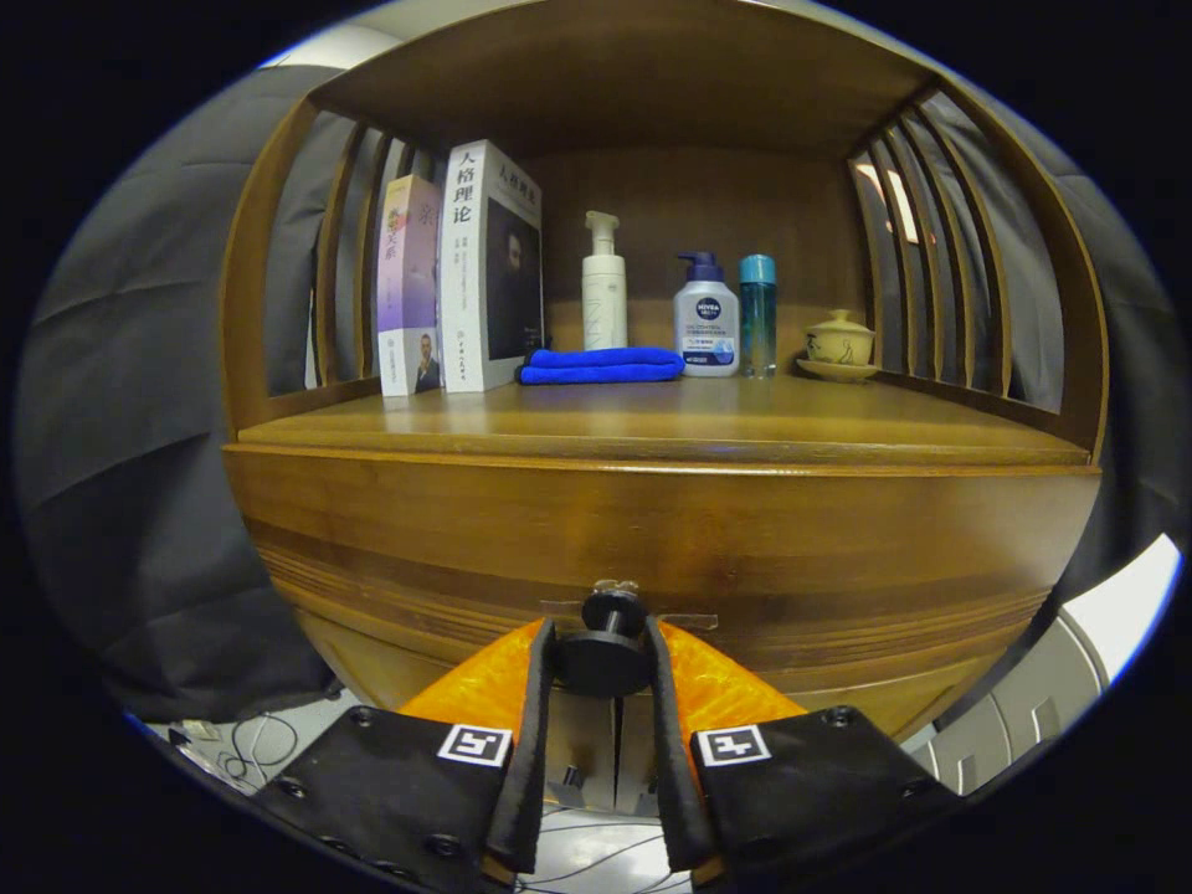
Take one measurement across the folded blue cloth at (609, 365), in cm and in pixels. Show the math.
Actual size ≈ 13.3 cm
Opposite edges: (523, 368), (683, 364)
Size in the image = √((683 - 523)² + (368 - 364)²) = 160 px
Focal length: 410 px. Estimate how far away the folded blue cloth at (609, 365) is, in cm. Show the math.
Distance = focal length · actual size / size in the image = 410 · 13.3 / 160 = 34.1 cm
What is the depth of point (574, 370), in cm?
32.1
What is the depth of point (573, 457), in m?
0.148
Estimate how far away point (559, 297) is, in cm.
45.8
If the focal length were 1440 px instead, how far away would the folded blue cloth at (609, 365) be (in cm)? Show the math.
Distance = focal length · actual size / size in the image = 1440 · 13.3 / 160 = 119.7 cm
